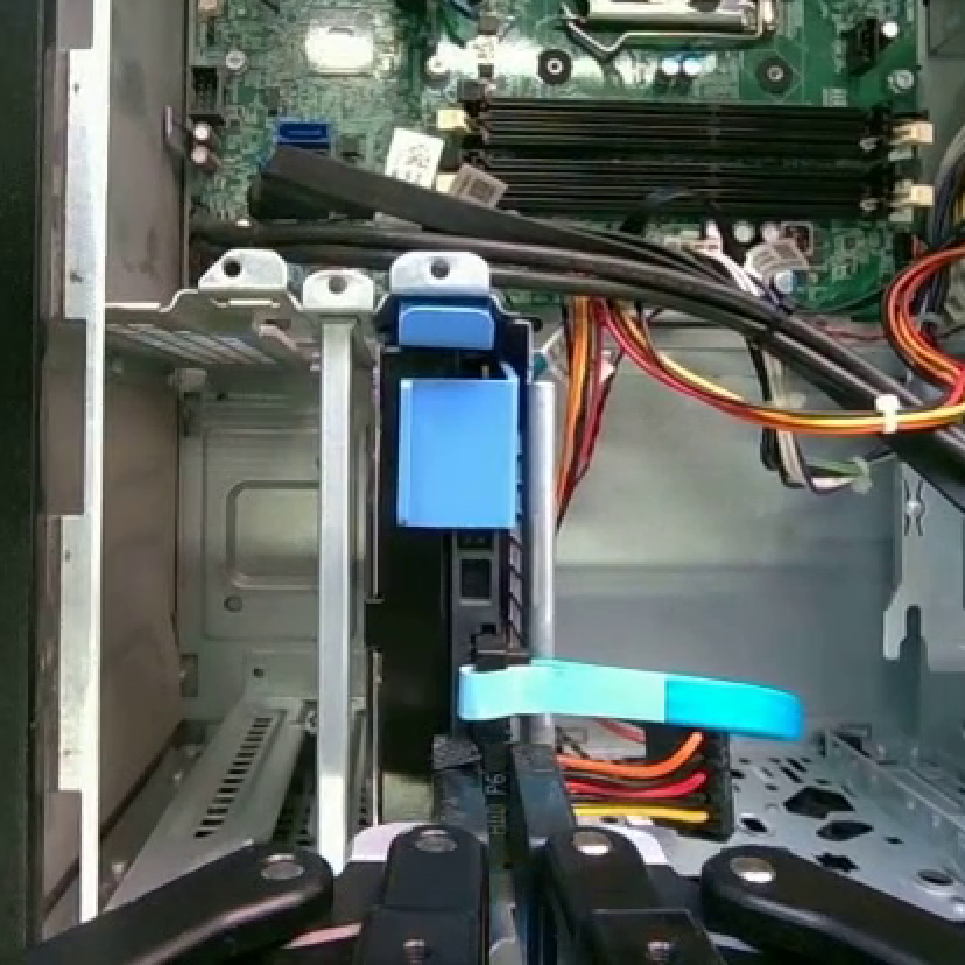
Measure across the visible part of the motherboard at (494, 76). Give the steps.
Actual size ≈ 24.3 cm
Endpoints: (192, 76), (917, 76)
Size in pixels = 917 − 192 = 725 px
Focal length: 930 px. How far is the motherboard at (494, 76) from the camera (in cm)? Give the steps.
Distance from the camera = focal length × actual size / size in pixels = 930 × 24.3 / 725 = 31.2 cm
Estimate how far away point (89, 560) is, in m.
0.150
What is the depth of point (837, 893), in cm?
10.0
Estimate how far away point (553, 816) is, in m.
0.124
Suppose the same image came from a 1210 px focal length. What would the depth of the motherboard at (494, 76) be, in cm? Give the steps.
Distance from the camera = focal length × actual size / size in pixels = 1210 × 24.3 / 725 = 40.6 cm
